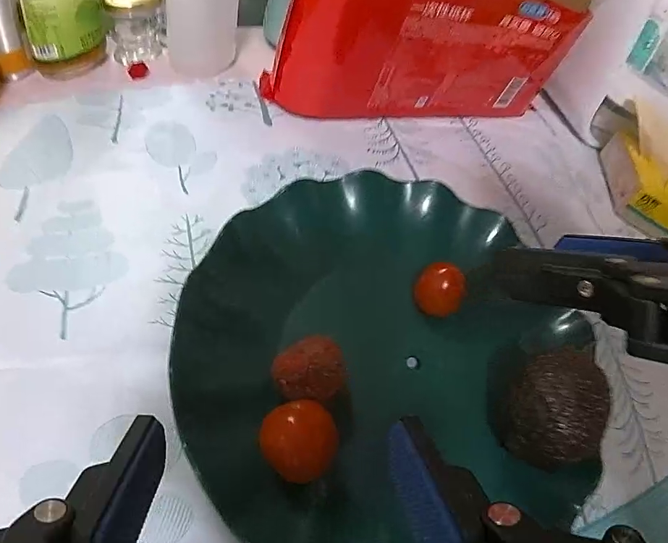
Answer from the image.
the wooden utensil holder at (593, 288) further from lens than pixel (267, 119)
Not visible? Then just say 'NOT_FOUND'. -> NOT_FOUND
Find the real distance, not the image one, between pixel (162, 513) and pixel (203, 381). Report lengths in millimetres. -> Roughly 64 millimetres.
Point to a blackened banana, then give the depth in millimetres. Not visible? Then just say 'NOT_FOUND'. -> NOT_FOUND
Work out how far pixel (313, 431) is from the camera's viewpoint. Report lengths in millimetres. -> It's about 168 millimetres away.
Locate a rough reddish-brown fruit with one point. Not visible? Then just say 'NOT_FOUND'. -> (309, 367)
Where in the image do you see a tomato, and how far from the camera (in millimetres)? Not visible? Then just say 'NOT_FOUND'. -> (297, 439), 165 millimetres
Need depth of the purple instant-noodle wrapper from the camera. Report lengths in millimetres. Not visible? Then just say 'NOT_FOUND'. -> NOT_FOUND
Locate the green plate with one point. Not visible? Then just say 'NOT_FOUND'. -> (426, 214)
